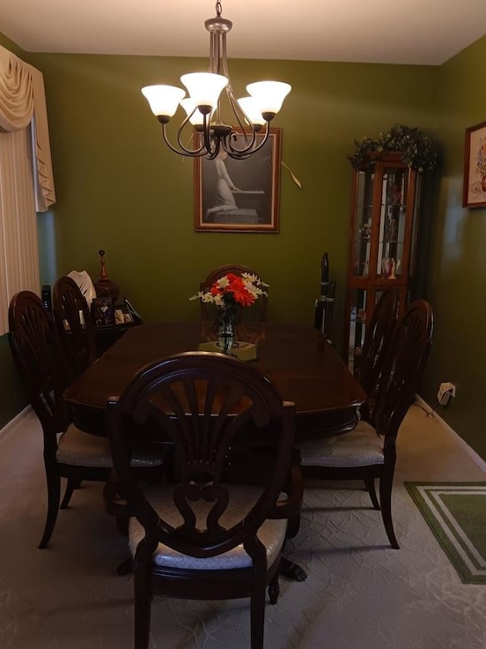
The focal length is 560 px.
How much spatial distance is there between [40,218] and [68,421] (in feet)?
7.12

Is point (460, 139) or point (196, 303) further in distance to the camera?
point (196, 303)

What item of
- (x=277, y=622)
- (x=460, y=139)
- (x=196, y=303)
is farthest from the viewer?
(x=196, y=303)

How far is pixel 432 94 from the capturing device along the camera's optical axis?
12.7 ft

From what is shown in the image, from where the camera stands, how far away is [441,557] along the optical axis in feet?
7.31

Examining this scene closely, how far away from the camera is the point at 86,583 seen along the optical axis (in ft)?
6.77

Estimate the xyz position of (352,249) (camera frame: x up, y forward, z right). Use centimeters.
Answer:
(52, 389, 76)

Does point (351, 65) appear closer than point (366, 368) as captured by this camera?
No

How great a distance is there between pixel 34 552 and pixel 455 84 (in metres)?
3.54

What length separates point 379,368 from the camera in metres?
2.52

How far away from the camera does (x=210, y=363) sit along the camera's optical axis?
4.28 feet

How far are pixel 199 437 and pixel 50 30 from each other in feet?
9.62

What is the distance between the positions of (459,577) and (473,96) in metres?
2.66

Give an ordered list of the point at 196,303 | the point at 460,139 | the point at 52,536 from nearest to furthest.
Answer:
the point at 52,536
the point at 460,139
the point at 196,303

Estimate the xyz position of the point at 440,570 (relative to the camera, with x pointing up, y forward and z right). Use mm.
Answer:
(-958, 2142, 769)

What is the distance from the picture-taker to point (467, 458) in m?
3.18

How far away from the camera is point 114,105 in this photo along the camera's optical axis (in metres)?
3.88

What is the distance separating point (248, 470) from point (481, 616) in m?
0.96

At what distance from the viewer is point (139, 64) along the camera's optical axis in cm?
383

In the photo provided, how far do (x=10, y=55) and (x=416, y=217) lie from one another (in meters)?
2.72

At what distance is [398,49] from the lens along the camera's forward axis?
139 inches

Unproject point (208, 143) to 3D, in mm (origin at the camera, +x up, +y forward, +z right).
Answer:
(750, 2355, -144)

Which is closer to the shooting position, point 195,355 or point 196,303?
point 195,355
